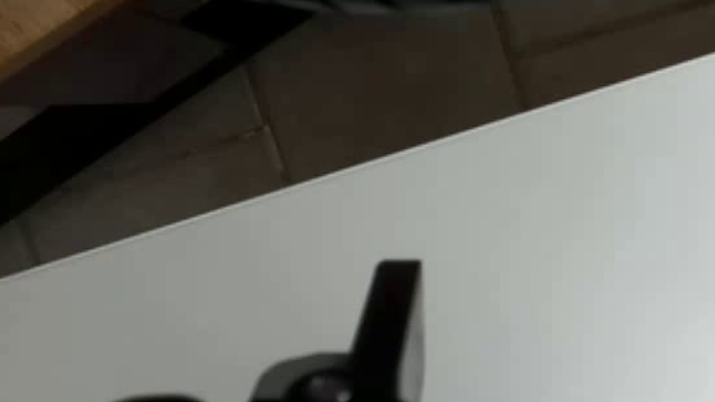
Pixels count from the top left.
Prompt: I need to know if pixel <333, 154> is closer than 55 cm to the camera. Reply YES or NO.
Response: NO.

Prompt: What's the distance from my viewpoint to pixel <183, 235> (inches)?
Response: 18.5

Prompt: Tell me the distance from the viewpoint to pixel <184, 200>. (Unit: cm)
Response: 125.5

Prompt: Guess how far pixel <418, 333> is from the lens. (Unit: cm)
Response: 14.7

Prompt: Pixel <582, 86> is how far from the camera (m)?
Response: 1.241

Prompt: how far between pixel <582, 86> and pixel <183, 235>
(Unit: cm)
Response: 87.5

